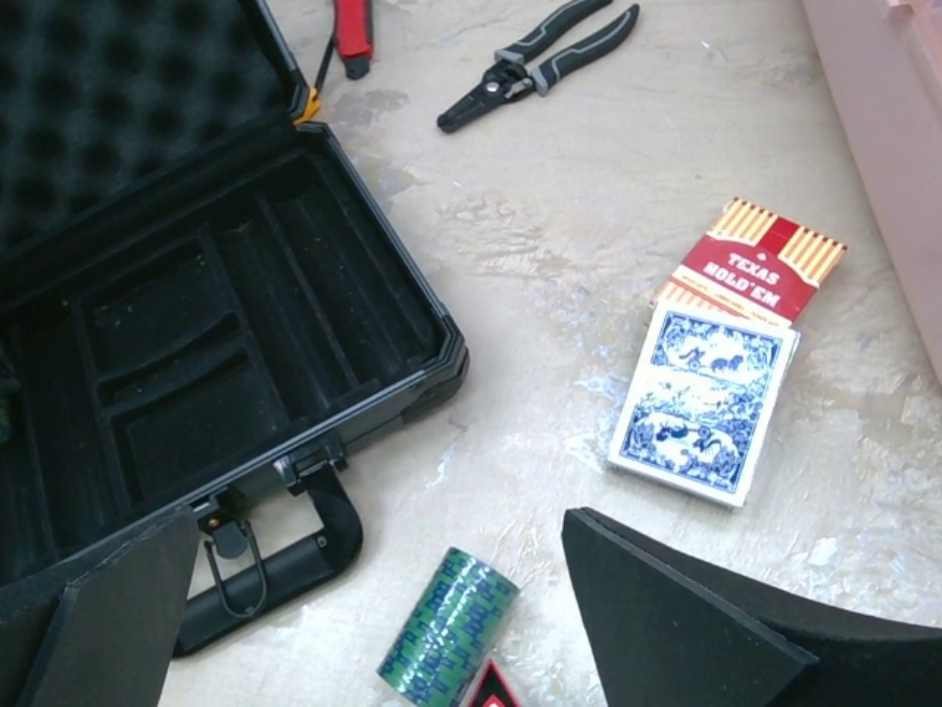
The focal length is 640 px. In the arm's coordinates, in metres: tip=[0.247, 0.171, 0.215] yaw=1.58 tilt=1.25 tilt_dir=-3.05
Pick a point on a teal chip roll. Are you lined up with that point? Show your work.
Teal chip roll: at (445, 641)
Spot straight below the gripper: (471, 615)
Error right in the picture ≈ -0.012 m
Error up in the picture ≈ -0.010 m
Picture right, in the arm's axes = (cos(yaw), sin(yaw)) = (cos(1.58), sin(1.58)) = (-0.009, 1.000)
Picture up, in the arm's axes = (-sin(yaw), cos(yaw)) = (-1.000, -0.009)
Move = error right * picture right + error up * picture up = -0.012 * (-0.009, 1.000) + (-0.010) * (-1.000, -0.009) = (0.010, -0.012) m
Target = tip + move = (0.247, 0.171) + (0.010, -0.012) = (0.257, 0.159) m
Length of the move = sqrt(0.010^2 + (-0.012)^2) = 0.016 m
Lined up (within 0.02 m)? 0.016 < 0.02, so yes
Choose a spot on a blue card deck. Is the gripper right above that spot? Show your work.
Blue card deck: at (696, 411)
Spot straight below the gripper: (471, 615)
Error right in the picture ≈ 0.118 m
Error up in the picture ≈ 0.091 m
Picture right, in the arm's axes = (cos(yaw), sin(yaw)) = (cos(1.58), sin(1.58)) = (-0.009, 1.000)
Picture up, in the arm's axes = (-sin(yaw), cos(yaw)) = (-1.000, -0.009)
Move = error right * picture right + error up * picture up = 0.118 * (-0.009, 1.000) + 0.091 * (-1.000, -0.009) = (-0.092, 0.117) m
Target = tip + move = (0.247, 0.171) + (-0.092, 0.117) = (0.155, 0.288) m
Length of the move = sqrt((-0.092)^2 + 0.117^2) = 0.149 m
Lined up (within 0.02 m)? 0.149 >= 0.02, so no
